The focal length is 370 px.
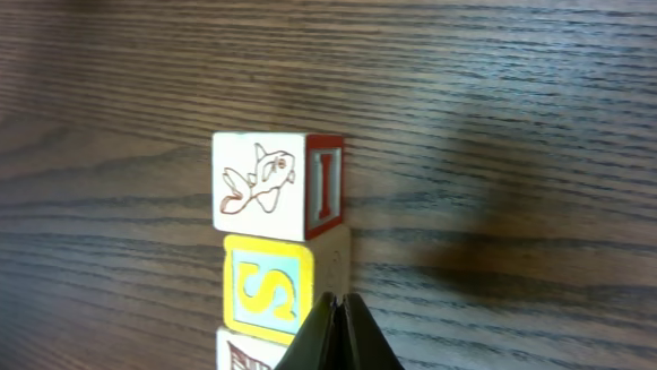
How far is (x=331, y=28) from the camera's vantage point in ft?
0.397

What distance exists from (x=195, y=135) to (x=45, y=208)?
107mm

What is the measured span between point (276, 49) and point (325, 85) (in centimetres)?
2.3

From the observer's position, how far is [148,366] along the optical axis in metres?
0.174

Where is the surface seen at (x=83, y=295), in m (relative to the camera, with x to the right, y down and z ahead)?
(-0.124, 0.056, 0.188)

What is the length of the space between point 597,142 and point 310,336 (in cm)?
8.9

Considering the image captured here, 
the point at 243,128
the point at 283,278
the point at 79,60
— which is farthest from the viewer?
the point at 79,60

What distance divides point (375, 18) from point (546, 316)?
0.340 ft

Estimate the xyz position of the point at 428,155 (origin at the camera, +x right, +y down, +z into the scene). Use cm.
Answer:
(3.1, -0.9, 11.3)

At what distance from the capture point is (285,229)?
10.1 centimetres

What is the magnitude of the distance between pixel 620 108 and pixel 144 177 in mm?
172

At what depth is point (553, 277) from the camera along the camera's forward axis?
103 mm

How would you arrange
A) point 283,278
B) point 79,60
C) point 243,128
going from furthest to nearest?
point 79,60, point 243,128, point 283,278

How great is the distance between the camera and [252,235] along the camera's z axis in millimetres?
107

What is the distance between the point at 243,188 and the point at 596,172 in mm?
97

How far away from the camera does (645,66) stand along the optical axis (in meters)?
0.089

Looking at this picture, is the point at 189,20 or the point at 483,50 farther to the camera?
the point at 189,20

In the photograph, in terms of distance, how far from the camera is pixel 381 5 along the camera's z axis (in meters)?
0.114

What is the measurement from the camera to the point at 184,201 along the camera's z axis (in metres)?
0.154

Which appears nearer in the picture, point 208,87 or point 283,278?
point 283,278

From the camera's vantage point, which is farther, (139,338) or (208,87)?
(139,338)

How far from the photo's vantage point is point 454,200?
0.111m

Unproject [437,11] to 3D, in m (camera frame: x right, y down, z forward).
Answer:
(0.033, -0.052, 0.108)
